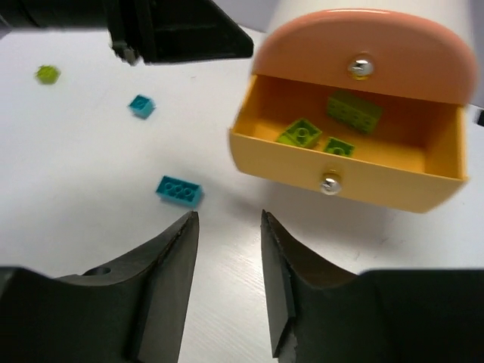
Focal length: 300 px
The real-world length of the cyan lego at 175,190 comes to approximately 2.7 inches.
Edge to edge, the round knob at 331,187 spans 0.8 inches.
In this photo, of the round knob at 331,187 and the cyan lego at 175,190, the one closer to the camera is the round knob.
The real-world width of the cyan lego at 175,190 is close to 1.4 inches.
From the viewpoint of this photo, the yellow drawer at 382,172 is 10.7 inches away.
The shiny metal knob at 360,68 appears at a camera distance of 10.5 inches.
The distance of the round knob at 331,187 from the yellow drawer at 382,172 is about 1.9 inches.
